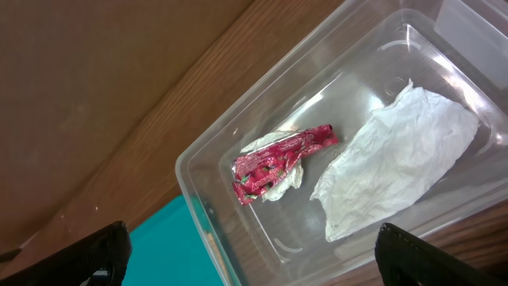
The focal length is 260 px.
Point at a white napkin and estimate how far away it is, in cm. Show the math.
Pixel: (415, 136)
Edge pixels: (326, 225), (450, 100)
Span in pixels = √((450 − 326)² + (225 − 100)²) = 176 px
Real span ≈ 17.7 cm
Depth = focal length × real span / span in pixels = 260 × 17.7 / 176 = 26.1 cm
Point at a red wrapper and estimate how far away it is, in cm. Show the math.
Pixel: (262, 167)
Edge pixels: (233, 187), (326, 125)
Span in pixels = √((326 − 233)² + (187 − 125)²) = 112 px
Real span ≈ 13.3 cm
Depth = focal length × real span / span in pixels = 260 × 13.3 / 112 = 30.9 cm
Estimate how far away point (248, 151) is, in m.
0.333
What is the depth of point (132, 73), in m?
0.408
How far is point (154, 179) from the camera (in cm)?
49.0
